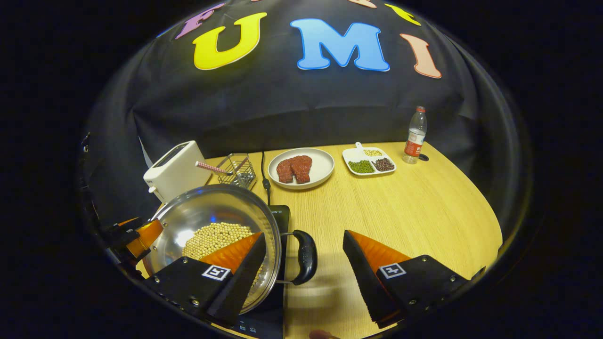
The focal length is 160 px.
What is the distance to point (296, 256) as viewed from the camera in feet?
0.846

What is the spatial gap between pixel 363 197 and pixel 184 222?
0.425 m

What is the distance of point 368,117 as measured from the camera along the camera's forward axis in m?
0.520

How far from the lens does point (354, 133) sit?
1.866 ft

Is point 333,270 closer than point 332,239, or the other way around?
point 333,270

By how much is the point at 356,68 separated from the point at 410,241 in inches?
24.21

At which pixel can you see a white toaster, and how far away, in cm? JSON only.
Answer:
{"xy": [174, 169], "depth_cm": 30.8}

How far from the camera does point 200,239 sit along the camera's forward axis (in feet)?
0.699

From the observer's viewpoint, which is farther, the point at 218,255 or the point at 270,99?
the point at 270,99

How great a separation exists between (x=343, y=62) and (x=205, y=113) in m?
0.568

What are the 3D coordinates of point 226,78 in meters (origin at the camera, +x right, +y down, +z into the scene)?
(-0.282, -0.400, 0.406)

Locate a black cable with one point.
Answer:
(267, 186)

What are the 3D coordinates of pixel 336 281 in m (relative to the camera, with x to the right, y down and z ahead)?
(0.060, 0.220, 0.203)

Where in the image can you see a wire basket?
[238,170]

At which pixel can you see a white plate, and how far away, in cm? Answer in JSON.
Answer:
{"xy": [322, 162], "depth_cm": 49.9}

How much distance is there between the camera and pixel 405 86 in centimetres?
40.9

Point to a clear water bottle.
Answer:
(413, 136)

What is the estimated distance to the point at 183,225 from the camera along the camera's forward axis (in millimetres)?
221

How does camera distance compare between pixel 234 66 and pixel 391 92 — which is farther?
pixel 391 92

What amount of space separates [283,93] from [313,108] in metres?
0.126

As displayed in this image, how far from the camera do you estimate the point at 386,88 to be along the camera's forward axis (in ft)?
1.418

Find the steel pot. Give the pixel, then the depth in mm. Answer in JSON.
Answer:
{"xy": [207, 212], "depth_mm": 251}

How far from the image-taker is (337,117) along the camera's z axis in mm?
529
